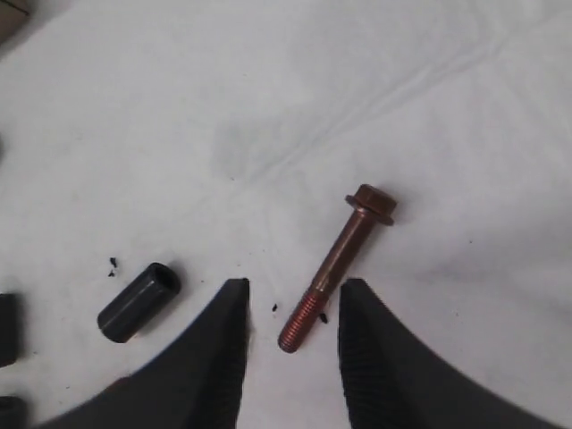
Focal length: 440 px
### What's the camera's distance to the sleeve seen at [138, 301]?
0.181 meters, roughly.

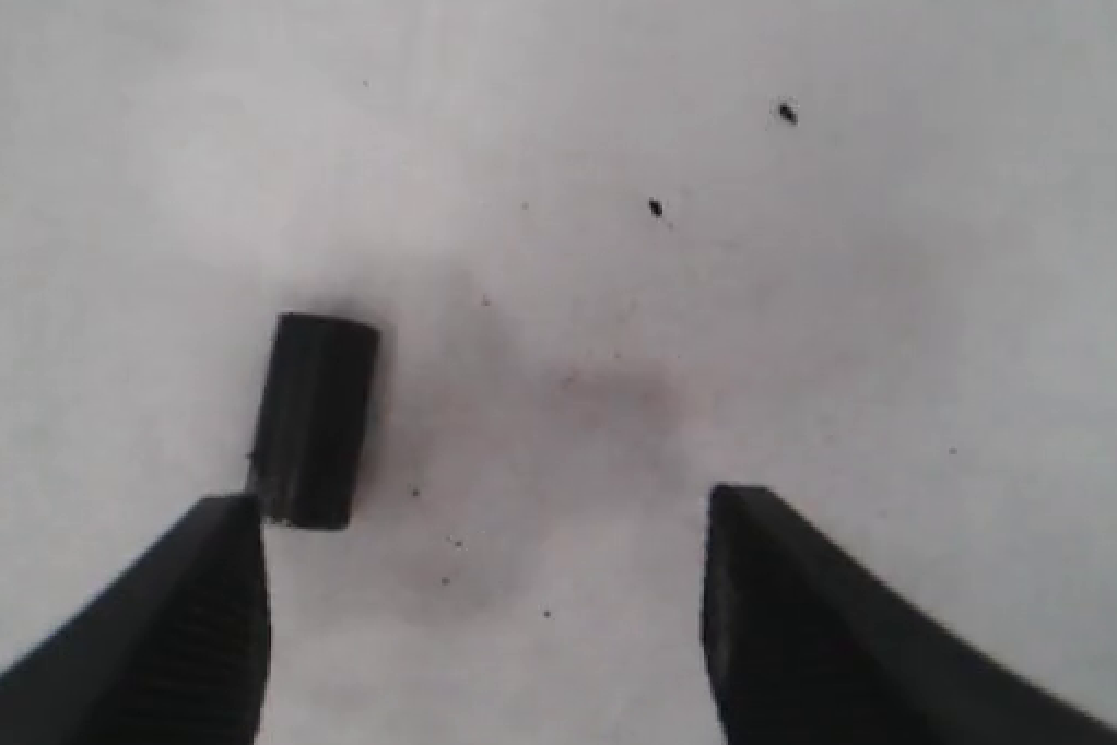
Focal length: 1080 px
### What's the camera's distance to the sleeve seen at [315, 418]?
0.170 meters, roughly.

